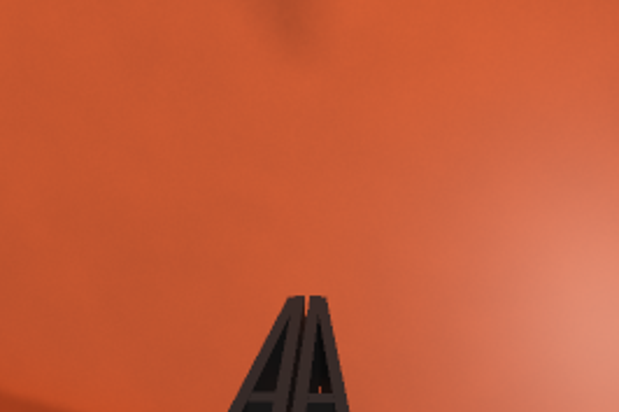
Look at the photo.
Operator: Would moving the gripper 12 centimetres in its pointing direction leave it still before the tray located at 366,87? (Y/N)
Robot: N
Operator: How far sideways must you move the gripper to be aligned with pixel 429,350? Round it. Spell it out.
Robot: right: two centimetres
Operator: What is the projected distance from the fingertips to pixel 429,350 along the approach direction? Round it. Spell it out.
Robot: five centimetres
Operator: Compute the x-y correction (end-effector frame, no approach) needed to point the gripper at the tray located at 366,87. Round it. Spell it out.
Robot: right: one centimetre; up: two centimetres
